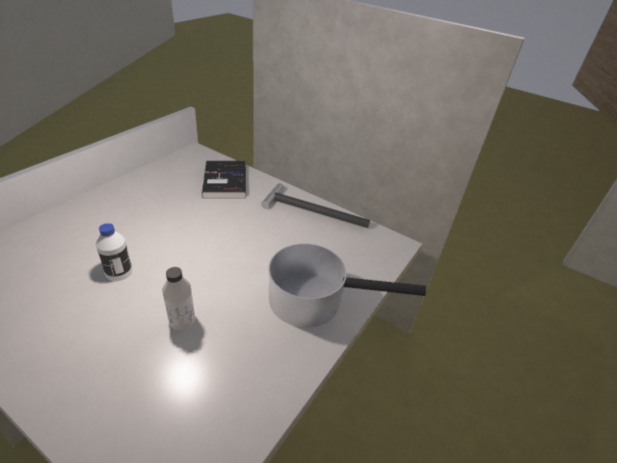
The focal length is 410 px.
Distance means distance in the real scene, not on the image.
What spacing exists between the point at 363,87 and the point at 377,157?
25.2 cm

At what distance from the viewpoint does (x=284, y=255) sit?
94.8 centimetres

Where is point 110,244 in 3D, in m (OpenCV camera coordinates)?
(-0.427, 0.028, 0.883)

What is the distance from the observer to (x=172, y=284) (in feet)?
2.58

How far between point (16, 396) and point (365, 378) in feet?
4.07

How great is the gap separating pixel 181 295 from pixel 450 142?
0.96 m

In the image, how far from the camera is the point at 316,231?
3.747ft

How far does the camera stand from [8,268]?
3.097ft

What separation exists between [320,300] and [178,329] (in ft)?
0.99

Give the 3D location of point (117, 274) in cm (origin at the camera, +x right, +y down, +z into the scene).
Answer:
(-43.5, 9.7, 93.0)

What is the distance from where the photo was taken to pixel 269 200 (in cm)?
119.9

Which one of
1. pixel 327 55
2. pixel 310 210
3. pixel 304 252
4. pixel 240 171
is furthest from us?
pixel 327 55

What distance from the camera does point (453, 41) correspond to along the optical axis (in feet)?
3.82

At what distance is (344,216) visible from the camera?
3.850ft

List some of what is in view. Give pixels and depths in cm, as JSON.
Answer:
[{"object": "hammer", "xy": [310, 206], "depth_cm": 119.7}, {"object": "pot", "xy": [316, 280], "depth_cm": 99.2}, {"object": "bottle", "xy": [113, 254], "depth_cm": 89.3}, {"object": "book", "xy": [224, 179], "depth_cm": 126.7}]

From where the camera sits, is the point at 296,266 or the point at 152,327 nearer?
the point at 152,327

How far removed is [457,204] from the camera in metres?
1.41

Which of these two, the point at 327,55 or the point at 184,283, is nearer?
the point at 184,283
